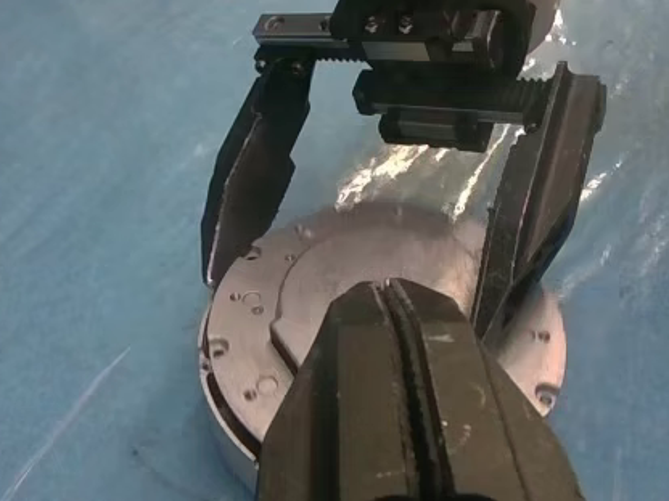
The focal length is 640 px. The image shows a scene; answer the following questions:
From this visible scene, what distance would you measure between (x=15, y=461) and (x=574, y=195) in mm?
171

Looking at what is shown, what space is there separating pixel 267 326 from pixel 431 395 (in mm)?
102

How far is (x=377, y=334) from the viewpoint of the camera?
0.256 feet

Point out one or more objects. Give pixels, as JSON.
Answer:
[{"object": "motor housing", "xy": [341, 281]}]

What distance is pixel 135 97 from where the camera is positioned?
0.310 meters

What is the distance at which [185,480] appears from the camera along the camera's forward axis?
0.179 meters

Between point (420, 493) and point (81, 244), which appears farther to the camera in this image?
point (81, 244)

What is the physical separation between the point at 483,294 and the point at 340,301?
71 millimetres

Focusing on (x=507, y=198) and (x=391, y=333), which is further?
(x=507, y=198)

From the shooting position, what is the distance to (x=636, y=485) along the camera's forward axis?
17.9 centimetres

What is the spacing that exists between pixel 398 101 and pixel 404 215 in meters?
0.048

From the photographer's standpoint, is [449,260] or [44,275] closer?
[449,260]

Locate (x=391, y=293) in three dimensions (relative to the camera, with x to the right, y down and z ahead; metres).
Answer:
(0.008, 0.006, 0.090)

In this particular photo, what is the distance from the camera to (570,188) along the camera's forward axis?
152 millimetres

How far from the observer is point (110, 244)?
0.241m

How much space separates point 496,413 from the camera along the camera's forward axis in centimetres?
6.8

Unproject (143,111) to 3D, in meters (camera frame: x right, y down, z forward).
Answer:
(-0.091, -0.067, 0.302)

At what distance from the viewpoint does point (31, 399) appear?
0.641 ft
